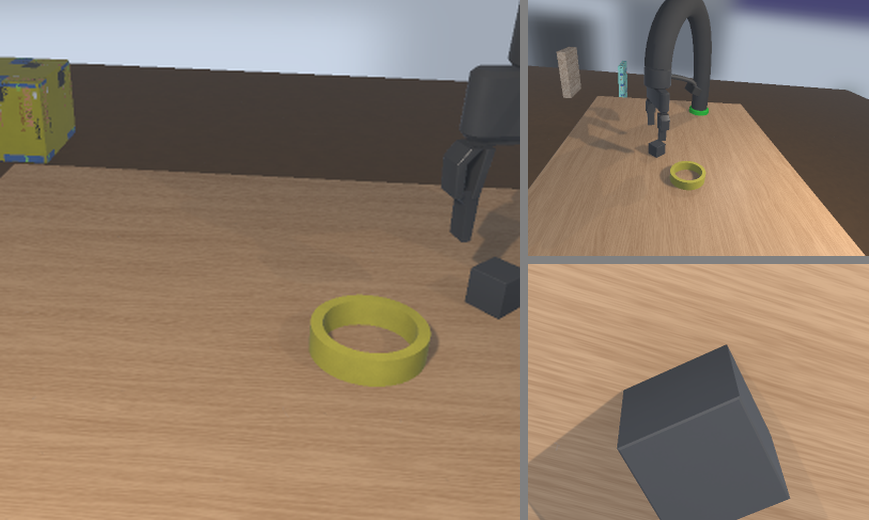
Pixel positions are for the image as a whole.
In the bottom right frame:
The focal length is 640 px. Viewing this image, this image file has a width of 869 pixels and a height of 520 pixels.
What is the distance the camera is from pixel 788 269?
0.193 metres

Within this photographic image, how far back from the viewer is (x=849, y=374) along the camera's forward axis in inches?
8.27

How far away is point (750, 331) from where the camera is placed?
0.201 meters

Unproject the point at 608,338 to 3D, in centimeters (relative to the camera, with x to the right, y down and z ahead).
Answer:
(-2.8, -1.7, 20.0)

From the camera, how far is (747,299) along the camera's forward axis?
0.644 feet

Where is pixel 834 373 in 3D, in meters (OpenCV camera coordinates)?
(0.044, -0.006, 0.209)

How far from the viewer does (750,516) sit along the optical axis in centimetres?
23.3

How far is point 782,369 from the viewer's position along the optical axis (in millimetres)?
208

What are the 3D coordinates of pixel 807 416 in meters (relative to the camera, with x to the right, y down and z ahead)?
(0.036, 0.008, 0.216)

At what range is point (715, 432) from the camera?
175 mm

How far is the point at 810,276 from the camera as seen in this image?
7.65 inches

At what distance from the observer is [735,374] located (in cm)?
18.7
